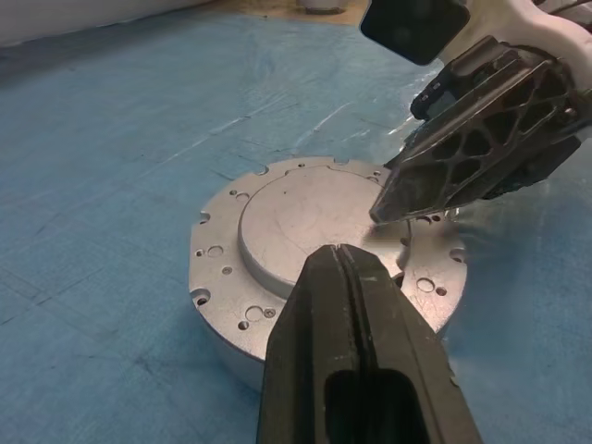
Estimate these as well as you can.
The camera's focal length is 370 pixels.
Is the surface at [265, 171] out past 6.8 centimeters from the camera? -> yes
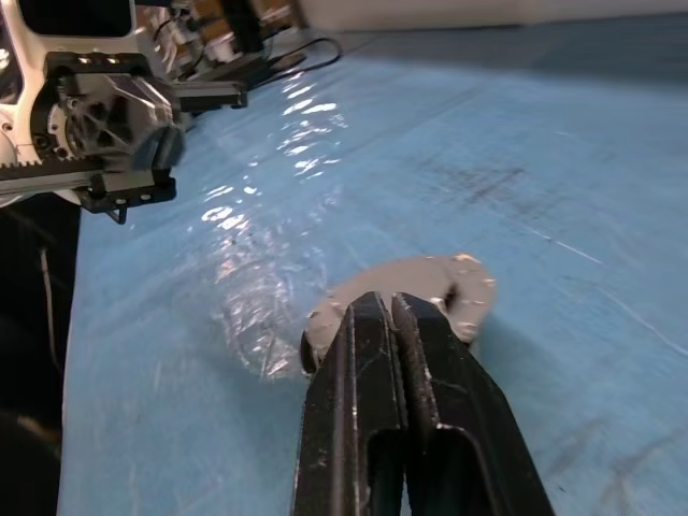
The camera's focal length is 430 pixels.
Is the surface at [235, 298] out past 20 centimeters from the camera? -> yes
